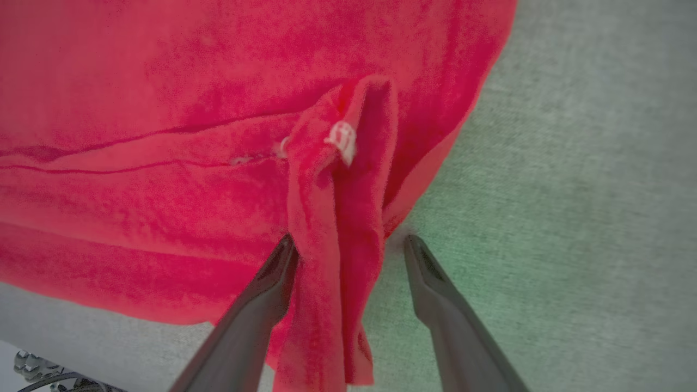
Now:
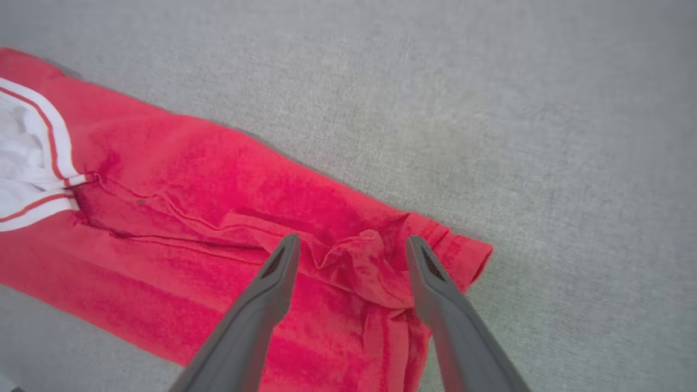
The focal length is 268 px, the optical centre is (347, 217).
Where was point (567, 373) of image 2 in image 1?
[626, 245]
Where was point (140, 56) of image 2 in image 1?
out of view
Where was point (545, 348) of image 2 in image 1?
[596, 213]
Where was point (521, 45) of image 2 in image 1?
out of view
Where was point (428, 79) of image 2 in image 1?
out of view
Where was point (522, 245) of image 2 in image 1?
[574, 33]
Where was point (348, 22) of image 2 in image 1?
out of view
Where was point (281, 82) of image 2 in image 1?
out of view
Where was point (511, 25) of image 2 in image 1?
out of view
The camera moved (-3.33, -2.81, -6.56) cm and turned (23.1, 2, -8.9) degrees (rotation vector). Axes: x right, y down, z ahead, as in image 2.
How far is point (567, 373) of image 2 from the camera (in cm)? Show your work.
Same point in image 1: (626, 245)
Lens distortion: too large to triangulate
Depth ≈ 14.7 cm
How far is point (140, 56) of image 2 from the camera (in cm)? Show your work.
Same point in image 1: out of view, so can't triangulate
Depth ≈ 24.2 cm
